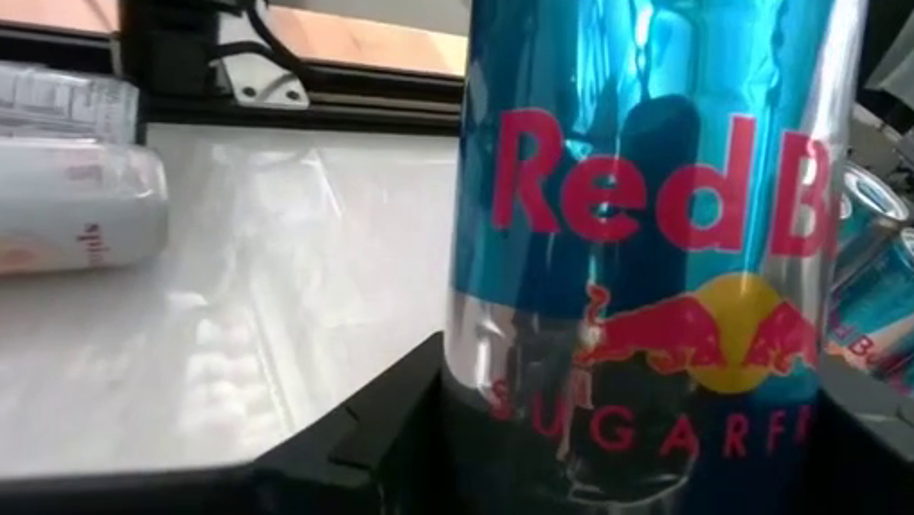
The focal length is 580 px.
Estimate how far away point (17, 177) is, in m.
0.246
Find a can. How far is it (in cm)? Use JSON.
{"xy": [659, 71], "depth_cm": 6.4}
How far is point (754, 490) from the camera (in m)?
0.069
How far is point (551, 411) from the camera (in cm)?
6.8
